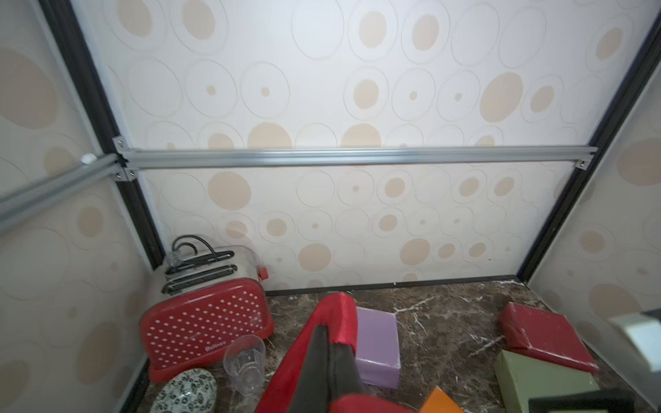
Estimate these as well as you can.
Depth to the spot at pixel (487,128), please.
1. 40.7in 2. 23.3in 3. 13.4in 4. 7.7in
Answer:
2
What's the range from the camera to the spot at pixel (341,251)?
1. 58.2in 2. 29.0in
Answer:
2
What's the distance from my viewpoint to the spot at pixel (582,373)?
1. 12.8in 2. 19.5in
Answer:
2
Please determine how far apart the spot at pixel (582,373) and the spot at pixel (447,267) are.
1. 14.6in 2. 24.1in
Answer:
1
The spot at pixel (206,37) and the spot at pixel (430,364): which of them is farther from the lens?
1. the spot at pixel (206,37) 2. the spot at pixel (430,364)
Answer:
2
